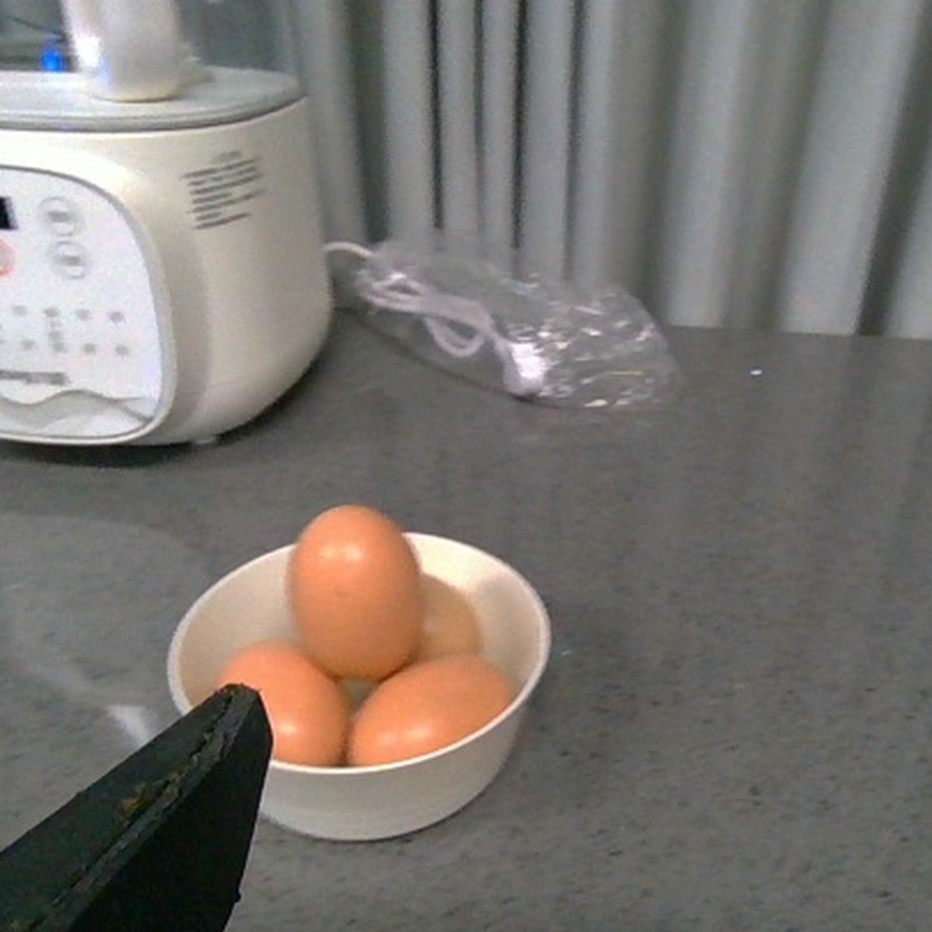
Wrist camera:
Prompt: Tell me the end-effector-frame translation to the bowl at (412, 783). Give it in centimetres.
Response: left by 4.8, down by 13.0, forward by 11.1

